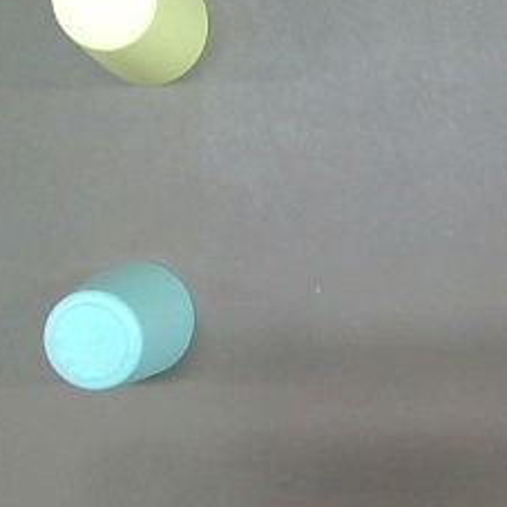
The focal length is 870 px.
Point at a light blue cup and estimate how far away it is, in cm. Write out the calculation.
Pixel: (121, 327)
Edges: (101, 273), (137, 381)
Apparent size = sqrt((137 - 101)^2 + (381 - 273)^2) = 114 px
Actual size: about 6.9 cm
Distance from the camera = focal length * actual size / apparent size = 870 * 6.9 / 114 = 52.7 cm
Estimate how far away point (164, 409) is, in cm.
57.0
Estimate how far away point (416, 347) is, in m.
0.560
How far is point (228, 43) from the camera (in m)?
0.540
